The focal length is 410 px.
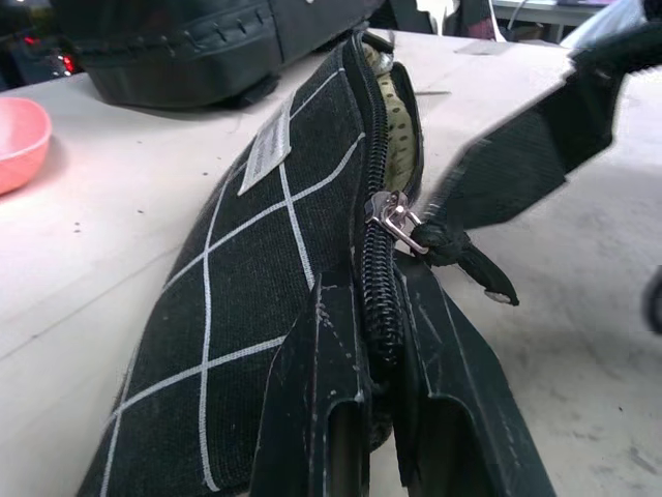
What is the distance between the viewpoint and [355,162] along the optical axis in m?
0.115

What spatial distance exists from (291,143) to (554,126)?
0.085 meters

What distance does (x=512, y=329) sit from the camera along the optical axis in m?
0.160

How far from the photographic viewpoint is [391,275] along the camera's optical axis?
75 mm

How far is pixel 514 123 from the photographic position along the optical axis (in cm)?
12.4

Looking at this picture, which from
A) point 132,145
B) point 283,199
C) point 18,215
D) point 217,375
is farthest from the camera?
point 132,145

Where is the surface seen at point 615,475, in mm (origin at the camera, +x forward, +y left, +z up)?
(116, -82, -65)

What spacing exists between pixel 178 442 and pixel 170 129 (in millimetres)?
312

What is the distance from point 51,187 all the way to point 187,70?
0.141 m

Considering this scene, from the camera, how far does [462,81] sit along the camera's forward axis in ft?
1.392

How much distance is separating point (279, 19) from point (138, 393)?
1.174 ft

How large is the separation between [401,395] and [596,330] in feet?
0.432

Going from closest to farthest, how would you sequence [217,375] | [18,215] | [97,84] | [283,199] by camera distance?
[217,375] → [283,199] → [18,215] → [97,84]

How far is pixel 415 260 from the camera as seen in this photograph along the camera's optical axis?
8.3 cm

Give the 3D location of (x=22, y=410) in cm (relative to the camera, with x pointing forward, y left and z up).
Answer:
(14.0, 10.6, -5.5)

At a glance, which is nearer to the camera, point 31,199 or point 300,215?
point 300,215

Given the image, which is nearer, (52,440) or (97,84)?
(52,440)

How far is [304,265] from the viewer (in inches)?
4.23

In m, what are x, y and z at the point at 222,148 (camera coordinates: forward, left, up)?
(0.318, 0.083, 0.080)

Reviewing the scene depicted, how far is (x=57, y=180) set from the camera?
0.287m

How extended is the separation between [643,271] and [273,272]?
6.81 inches

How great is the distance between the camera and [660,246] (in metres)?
0.196

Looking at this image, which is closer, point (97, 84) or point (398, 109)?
point (398, 109)
